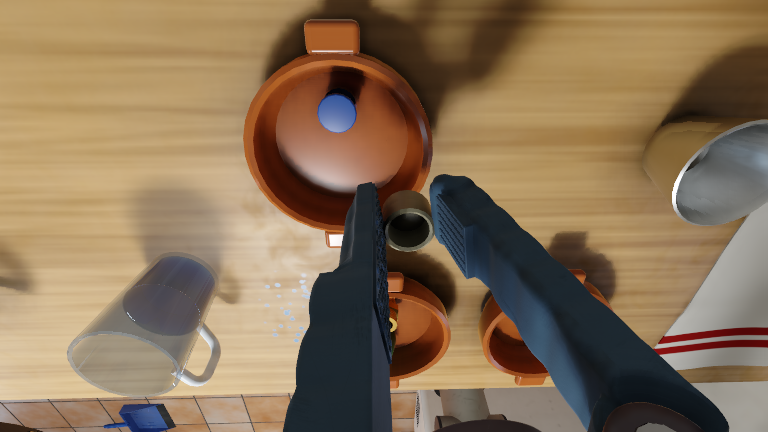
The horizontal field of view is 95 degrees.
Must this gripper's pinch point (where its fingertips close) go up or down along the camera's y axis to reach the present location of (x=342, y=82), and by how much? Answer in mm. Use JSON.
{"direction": "up", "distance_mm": 82}

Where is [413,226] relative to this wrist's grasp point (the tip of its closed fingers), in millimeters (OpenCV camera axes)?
(19, 11, 8)

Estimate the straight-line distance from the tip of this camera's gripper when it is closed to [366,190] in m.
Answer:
0.021

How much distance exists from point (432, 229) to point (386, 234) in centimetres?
2.5

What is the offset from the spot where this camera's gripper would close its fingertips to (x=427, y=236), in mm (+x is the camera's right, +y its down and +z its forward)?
(26, 16, -7)

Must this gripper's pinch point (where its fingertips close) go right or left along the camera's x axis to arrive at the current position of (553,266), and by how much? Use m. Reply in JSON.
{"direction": "right", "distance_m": 0.059}

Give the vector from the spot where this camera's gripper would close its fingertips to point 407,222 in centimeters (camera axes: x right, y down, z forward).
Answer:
(1.5, 0.8, 0.6)

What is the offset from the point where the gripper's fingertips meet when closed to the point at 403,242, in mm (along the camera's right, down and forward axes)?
(13, 20, 0)

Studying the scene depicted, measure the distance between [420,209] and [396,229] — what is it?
30mm

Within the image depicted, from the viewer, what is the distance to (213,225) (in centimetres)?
29.2

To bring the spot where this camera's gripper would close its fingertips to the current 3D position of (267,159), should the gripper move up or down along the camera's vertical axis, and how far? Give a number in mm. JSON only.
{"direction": "up", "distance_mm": 35}

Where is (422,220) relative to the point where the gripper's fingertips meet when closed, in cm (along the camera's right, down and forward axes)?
(2.4, 0.7, 0.6)

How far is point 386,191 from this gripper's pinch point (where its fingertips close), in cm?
6.6

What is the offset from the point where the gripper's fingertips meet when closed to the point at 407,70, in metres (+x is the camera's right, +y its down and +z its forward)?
(0.017, -0.091, 0.029)

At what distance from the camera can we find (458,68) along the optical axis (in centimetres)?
23.3

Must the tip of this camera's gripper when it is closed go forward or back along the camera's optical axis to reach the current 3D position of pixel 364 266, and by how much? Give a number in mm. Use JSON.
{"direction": "back", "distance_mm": 71}

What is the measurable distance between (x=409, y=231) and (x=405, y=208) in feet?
0.098

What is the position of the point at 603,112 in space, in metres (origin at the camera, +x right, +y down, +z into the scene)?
(0.155, -0.073, 0.251)

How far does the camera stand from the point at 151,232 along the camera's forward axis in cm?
29.4

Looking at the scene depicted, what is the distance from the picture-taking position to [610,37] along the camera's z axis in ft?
0.742
